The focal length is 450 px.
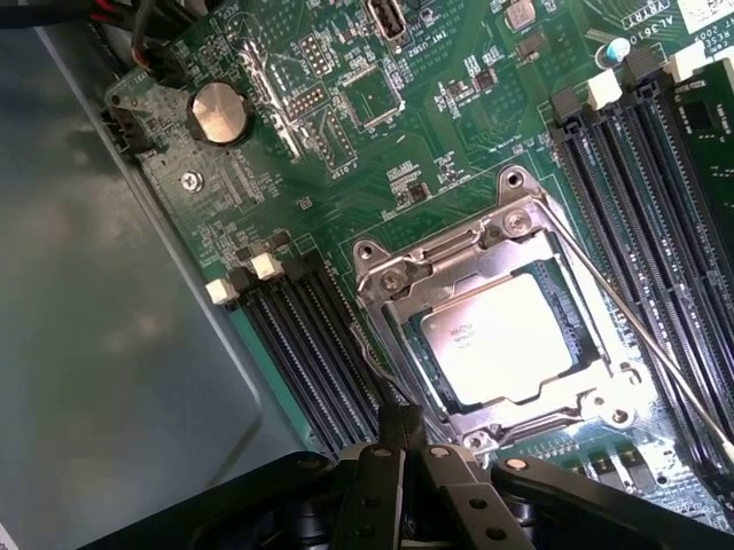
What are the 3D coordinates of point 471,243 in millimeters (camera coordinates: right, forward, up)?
(35, 151, 12)

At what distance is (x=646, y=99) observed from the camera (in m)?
0.12

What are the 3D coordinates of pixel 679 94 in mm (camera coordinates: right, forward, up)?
(88, 126, 52)

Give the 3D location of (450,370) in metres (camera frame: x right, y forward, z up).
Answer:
(0.030, 0.163, -0.033)

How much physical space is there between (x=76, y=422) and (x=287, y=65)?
12.4 centimetres

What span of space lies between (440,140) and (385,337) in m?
0.07

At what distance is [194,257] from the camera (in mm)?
178

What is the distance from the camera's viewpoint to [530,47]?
0.14 meters

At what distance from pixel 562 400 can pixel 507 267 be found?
0.05m

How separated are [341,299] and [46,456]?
99mm

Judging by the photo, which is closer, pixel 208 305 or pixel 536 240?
pixel 536 240

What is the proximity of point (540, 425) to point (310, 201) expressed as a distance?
0.386ft

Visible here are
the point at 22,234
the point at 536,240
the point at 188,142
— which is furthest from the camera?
the point at 188,142

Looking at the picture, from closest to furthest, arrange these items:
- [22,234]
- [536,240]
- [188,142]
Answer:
[22,234] → [536,240] → [188,142]

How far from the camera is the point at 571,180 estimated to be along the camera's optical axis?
14.5 cm

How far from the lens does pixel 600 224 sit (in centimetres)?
14.2

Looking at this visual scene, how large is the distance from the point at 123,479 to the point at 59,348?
0.04 meters

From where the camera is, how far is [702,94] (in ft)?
0.38

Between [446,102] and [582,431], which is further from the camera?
[582,431]

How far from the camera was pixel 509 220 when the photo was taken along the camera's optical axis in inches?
5.77

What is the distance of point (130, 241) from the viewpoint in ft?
0.51

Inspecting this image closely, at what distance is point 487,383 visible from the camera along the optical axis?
162mm

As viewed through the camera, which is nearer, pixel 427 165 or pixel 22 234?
pixel 22 234
